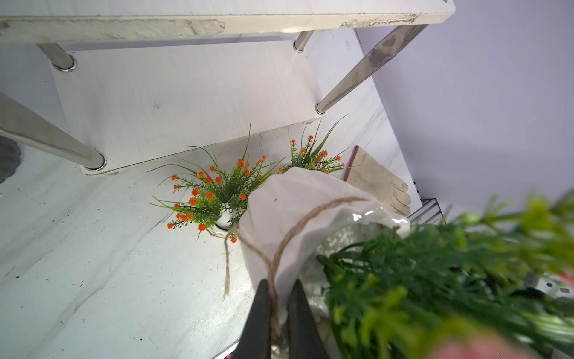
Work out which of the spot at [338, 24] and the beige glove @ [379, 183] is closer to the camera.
The spot at [338, 24]

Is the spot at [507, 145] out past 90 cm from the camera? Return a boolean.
False

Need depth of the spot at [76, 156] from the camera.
Around 26.2 cm

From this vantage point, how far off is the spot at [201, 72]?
Around 40.9 cm

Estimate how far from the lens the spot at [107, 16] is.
Around 10.7 cm

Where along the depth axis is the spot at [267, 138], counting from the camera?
Around 51.2 cm

